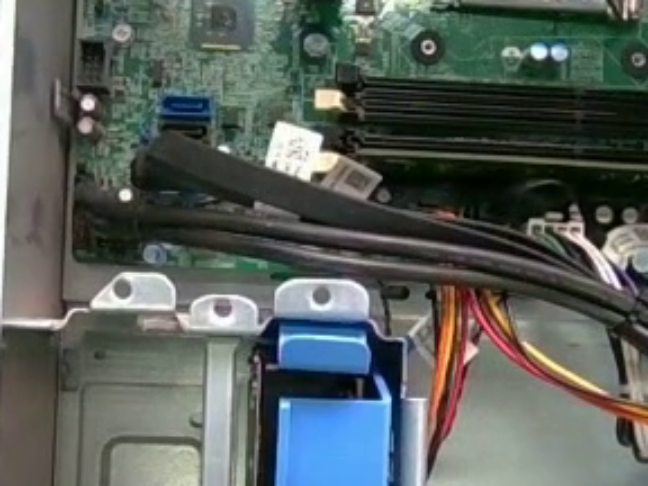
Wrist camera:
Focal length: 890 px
1. what is distance of point 511,91 to the camera
Measure in centimeters. No need to be exact. Write numbers in words.
thirty-one centimetres
2. Now find how far point 511,91 is from point 406,3. Measure in centimeters. No need to be exact. Write numbers in words.
five centimetres
3. Let me know the depth of point 550,127. Measure in centimeters. No need to be exact. Write numbers in words.
thirty-one centimetres
4. Give me the depth of point 406,3. Measure in centimeters. No need to be exact. Write numbers in words.
thirty-two centimetres
5. What's the z-distance of point 129,192 from the camera in centimeters? No need to be exact. Write numbers in words.
twenty-nine centimetres
